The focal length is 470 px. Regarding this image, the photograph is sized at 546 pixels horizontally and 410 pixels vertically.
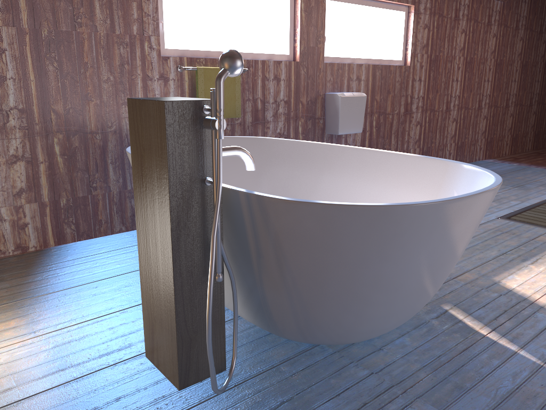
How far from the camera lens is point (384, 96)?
4.73 metres

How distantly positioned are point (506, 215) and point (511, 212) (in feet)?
0.52

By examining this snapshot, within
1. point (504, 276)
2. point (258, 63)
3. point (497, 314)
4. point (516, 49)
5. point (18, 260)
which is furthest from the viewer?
point (516, 49)

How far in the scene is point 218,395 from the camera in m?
1.57

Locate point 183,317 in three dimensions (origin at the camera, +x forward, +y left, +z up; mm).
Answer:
(1541, 291, -368)

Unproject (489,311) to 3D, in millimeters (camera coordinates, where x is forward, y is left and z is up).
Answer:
(2153, -984, -484)

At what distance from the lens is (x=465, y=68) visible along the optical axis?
5.57m

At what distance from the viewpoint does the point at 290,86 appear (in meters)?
3.93

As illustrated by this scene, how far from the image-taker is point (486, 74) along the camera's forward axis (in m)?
5.91

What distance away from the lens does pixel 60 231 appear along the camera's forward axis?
299cm

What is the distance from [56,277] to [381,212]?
6.11ft

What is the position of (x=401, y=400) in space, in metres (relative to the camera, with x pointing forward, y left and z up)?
(1.55, -0.42, -0.64)

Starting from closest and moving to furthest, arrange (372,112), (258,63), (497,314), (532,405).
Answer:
(532,405) < (497,314) < (258,63) < (372,112)

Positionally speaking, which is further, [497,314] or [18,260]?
[18,260]

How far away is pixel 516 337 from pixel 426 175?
81cm

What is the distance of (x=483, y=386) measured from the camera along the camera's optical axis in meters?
1.62

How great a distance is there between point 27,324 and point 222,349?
0.93 metres

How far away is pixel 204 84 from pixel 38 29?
107cm

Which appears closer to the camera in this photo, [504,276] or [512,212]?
[504,276]

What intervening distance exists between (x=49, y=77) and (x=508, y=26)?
5.61m

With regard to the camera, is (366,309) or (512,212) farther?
(512,212)

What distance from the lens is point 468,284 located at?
244 cm

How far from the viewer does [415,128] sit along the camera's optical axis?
5169 mm
